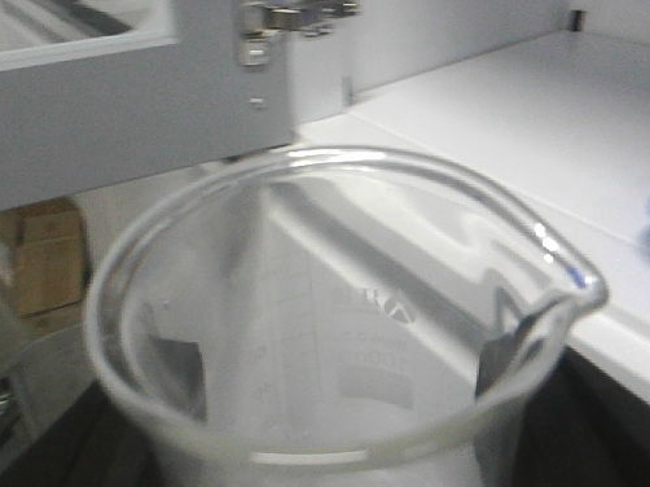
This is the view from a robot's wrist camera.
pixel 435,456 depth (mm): 78
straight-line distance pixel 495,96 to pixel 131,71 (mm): 325
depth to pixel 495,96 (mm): 579
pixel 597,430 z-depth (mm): 84
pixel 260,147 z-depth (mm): 504
